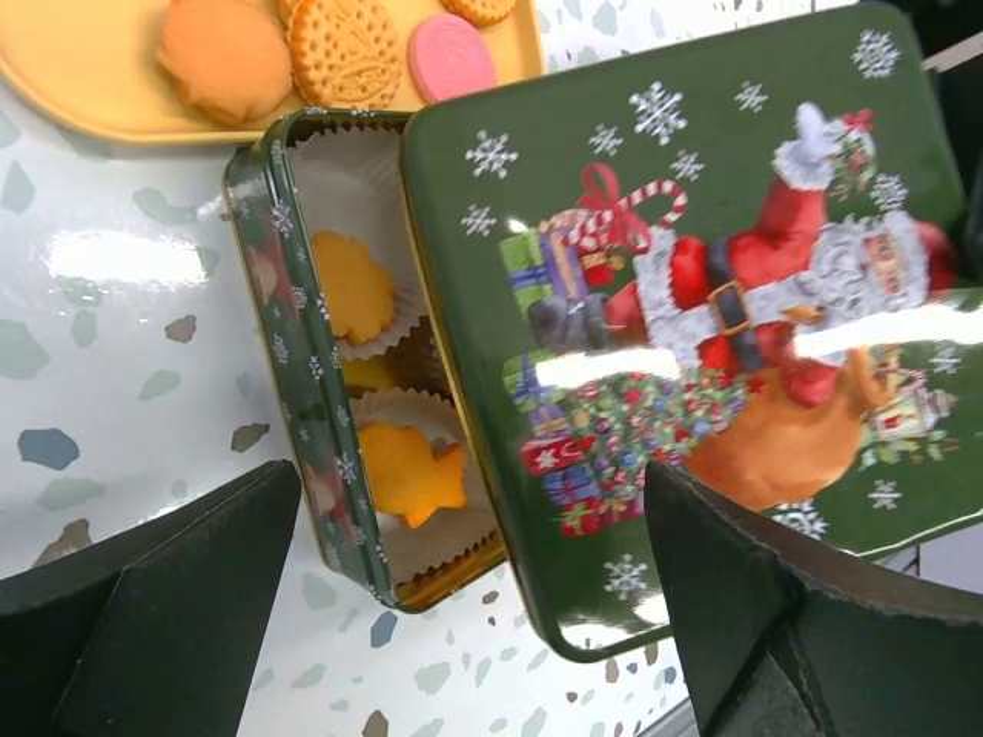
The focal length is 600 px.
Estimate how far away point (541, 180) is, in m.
0.175
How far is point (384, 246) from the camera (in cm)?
23.9
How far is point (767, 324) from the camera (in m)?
0.180
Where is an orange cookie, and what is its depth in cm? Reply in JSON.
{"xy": [223, 52], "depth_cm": 19.2}
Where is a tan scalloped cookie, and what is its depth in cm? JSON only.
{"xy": [346, 57], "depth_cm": 21.9}
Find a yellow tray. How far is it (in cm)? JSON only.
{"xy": [77, 57], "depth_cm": 18.0}
